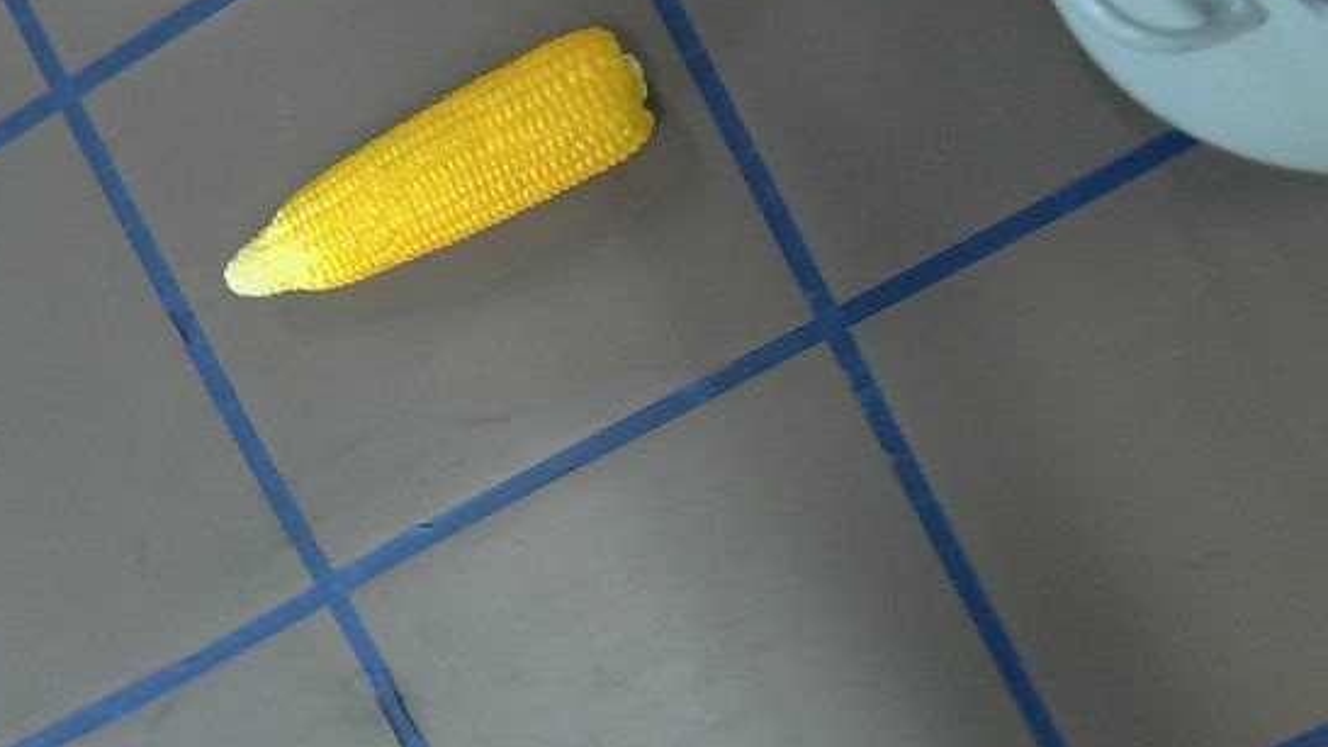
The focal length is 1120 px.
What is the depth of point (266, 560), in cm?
49.3
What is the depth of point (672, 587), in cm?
47.5
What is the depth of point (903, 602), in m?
0.465
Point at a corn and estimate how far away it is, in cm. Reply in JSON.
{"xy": [553, 118], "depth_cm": 42.2}
